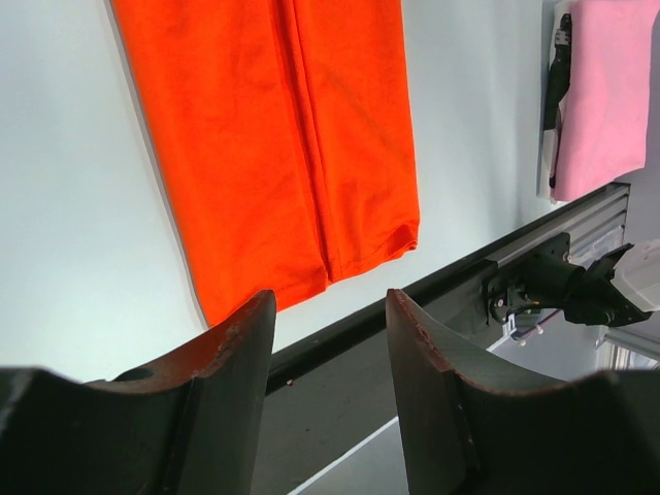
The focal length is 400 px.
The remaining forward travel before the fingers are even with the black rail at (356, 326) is 0.119 meters.
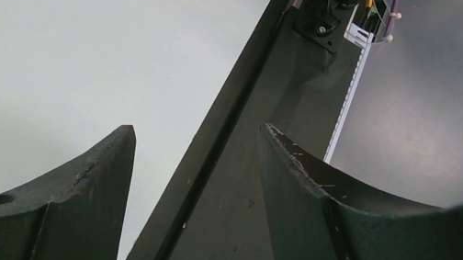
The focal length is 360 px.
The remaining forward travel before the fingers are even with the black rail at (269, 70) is 0.221 meters.
